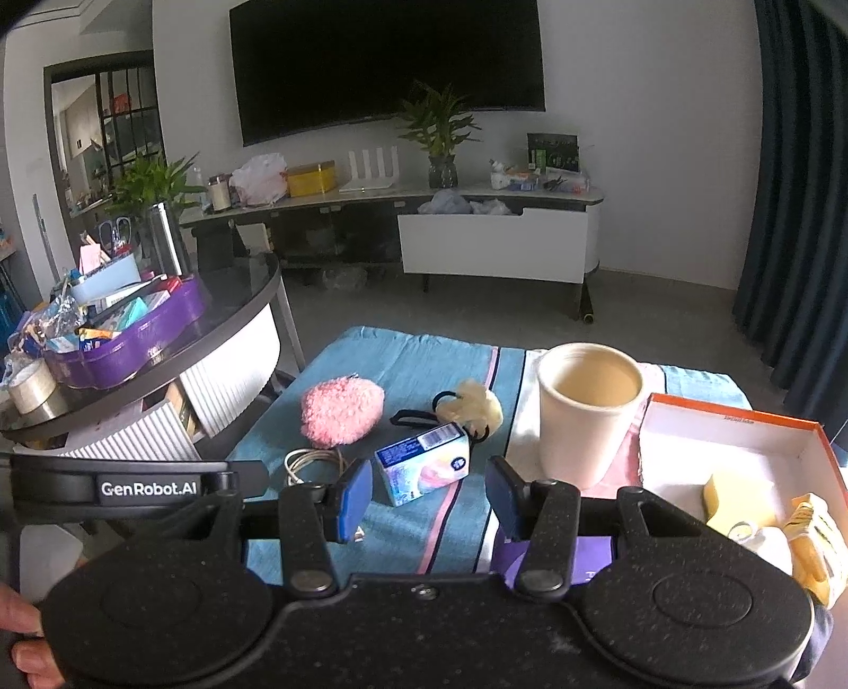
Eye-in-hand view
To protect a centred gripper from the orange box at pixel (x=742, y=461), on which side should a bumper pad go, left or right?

Right.

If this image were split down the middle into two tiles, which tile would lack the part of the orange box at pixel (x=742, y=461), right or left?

Left.

